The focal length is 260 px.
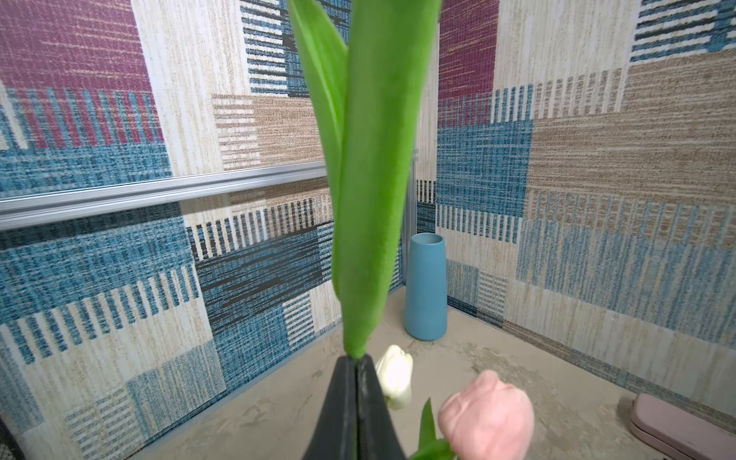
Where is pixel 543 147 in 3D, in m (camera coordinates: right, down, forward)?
(0.377, -0.138, 0.509)

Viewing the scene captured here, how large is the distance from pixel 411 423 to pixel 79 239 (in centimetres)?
55.1

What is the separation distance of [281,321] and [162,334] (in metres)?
0.218

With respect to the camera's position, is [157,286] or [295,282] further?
[295,282]

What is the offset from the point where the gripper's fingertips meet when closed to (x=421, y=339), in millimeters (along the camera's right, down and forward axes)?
(157, 201, 497)

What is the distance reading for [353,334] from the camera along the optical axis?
3.41 inches

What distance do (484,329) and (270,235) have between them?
53.3 centimetres

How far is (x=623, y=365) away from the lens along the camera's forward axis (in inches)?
19.67

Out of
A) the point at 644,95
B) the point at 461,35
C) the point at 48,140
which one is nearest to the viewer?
the point at 48,140

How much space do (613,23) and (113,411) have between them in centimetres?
96.7

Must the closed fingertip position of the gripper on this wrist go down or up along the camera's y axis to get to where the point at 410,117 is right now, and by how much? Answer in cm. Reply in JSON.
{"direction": "up", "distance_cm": 7.4}

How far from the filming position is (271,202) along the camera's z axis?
52.0 centimetres

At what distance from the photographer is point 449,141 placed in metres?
0.655

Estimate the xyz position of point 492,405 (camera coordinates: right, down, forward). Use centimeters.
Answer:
(6.6, 8.2, 12.3)

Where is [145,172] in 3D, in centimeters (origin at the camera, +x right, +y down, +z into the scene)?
(-30.5, -6.8, 37.8)

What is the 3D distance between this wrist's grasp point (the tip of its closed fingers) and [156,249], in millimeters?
441

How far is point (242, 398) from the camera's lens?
19.13 inches

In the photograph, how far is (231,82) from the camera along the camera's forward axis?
1.395ft

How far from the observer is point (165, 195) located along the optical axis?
356 mm

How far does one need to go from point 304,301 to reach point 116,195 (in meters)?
0.399

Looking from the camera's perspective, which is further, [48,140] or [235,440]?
[235,440]

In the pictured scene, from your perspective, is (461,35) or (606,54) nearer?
(606,54)

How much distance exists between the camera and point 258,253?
1.710 ft

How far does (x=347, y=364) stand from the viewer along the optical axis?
8.5cm

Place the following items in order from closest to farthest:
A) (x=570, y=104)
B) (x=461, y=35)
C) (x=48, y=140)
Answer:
(x=48, y=140) < (x=570, y=104) < (x=461, y=35)

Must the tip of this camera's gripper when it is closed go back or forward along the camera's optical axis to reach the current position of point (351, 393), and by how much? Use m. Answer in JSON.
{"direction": "back", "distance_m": 0.021}
